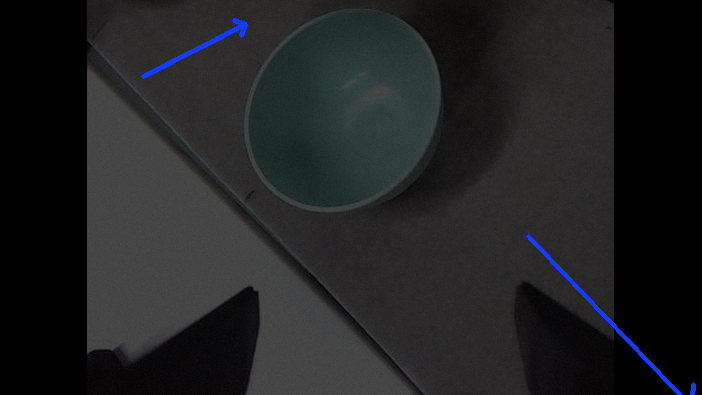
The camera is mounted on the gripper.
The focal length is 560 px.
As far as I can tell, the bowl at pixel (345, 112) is 36.3 centimeters from the camera.
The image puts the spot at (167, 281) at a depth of 39.6 centimeters.
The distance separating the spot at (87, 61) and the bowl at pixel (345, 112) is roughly 25.4 centimeters.
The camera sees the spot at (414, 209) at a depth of 33.7 centimeters.
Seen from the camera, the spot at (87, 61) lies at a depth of 48.3 centimeters.
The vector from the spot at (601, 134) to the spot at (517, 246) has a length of 7.7 centimeters.
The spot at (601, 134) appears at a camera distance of 30.1 centimeters.
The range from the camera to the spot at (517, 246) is 30.8 centimeters.
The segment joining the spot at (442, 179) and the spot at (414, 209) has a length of 2.5 centimeters.
